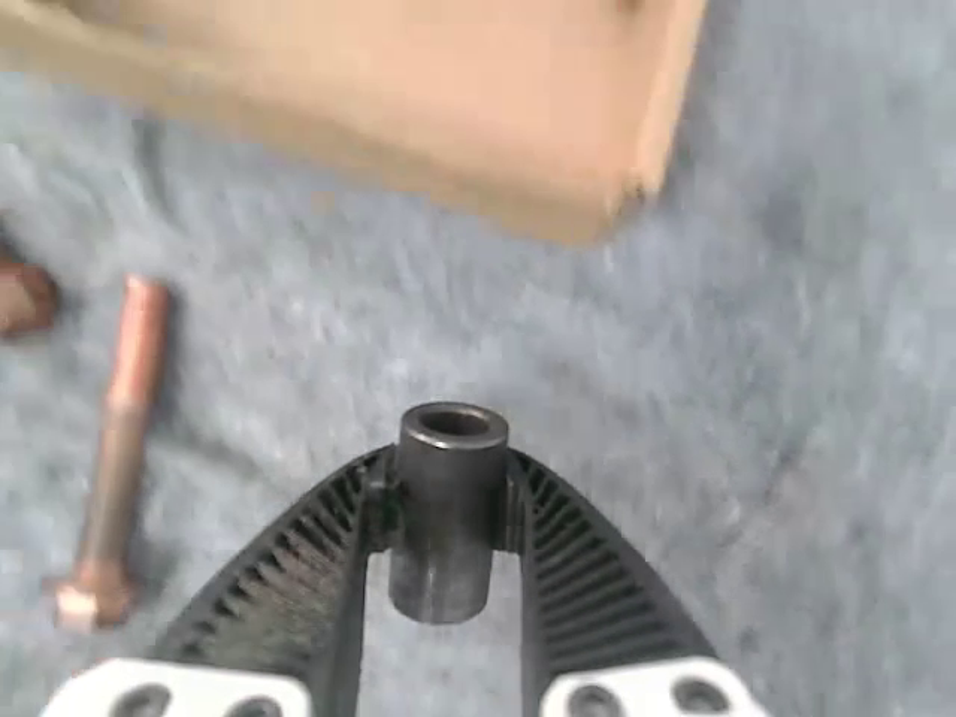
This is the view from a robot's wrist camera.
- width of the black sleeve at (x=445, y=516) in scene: 0.7 inches
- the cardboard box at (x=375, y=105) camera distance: 6.8 inches
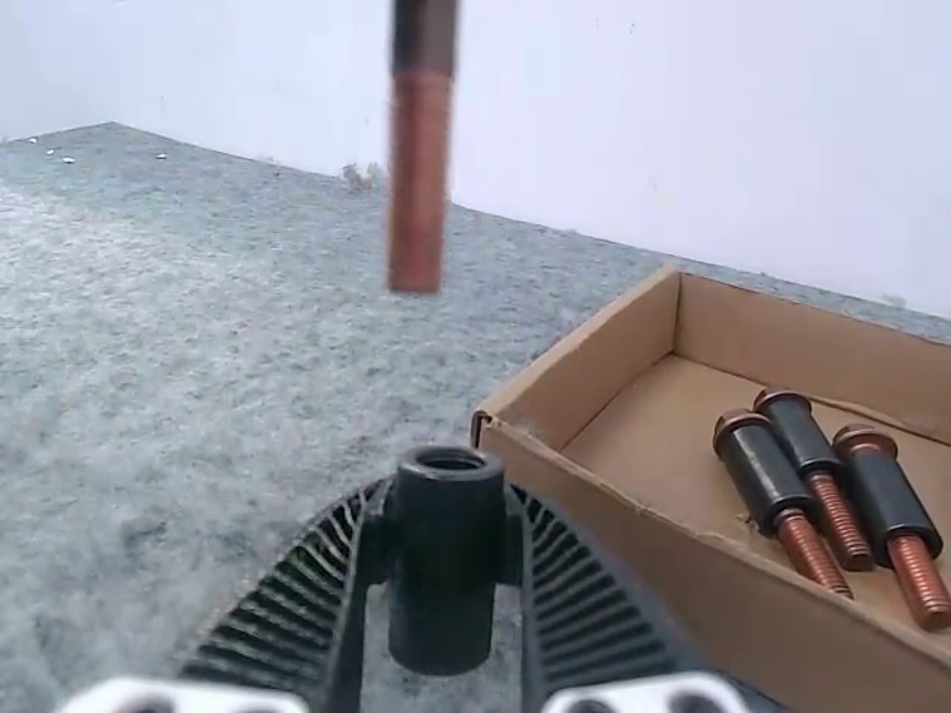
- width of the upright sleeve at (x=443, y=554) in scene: 0.8 inches
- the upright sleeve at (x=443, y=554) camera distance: 4.6 inches
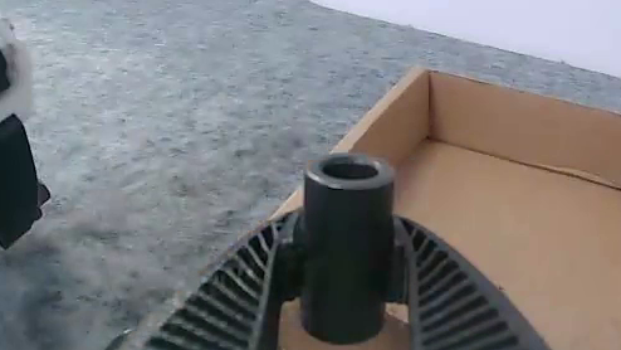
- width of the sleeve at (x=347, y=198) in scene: 0.8 inches
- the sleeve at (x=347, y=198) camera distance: 4.4 inches
